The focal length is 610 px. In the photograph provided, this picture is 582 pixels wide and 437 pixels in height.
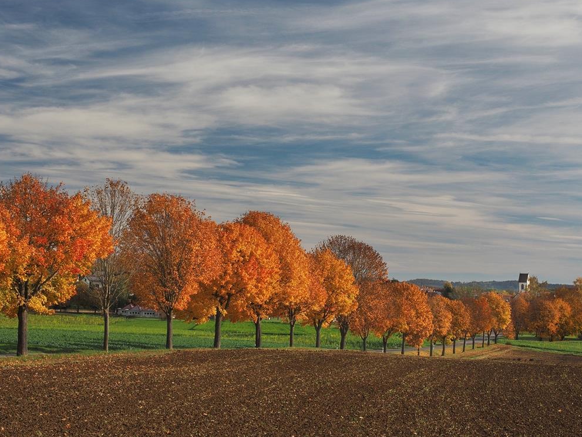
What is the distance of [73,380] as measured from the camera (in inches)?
1165

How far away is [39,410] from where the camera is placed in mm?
22046

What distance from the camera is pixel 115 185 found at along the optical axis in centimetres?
5196

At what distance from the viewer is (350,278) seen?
77.0 m

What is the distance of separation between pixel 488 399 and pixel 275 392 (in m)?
12.3

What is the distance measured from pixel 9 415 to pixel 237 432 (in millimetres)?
7766

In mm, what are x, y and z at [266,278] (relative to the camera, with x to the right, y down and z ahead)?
(-2376, 5800, 58843)

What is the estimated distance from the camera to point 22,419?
20.5 m

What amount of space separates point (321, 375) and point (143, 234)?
2139cm

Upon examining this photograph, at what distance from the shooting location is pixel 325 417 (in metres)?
24.9

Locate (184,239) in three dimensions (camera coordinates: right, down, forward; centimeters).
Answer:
(-895, 181, 5142)

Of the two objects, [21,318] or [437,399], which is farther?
[21,318]

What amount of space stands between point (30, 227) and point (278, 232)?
30.9m

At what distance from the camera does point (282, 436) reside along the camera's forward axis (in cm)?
2085

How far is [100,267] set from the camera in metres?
53.4

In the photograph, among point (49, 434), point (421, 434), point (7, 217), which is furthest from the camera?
point (7, 217)

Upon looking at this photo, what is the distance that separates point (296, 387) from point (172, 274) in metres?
21.6

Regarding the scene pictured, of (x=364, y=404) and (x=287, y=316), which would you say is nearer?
(x=364, y=404)

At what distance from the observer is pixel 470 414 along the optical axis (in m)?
28.0

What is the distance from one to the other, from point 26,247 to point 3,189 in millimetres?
5942

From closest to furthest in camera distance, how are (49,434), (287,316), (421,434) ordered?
(49,434), (421,434), (287,316)

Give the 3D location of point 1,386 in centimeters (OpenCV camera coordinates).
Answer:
(-1248, 726, 2634)

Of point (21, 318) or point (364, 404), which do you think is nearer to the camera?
point (364, 404)
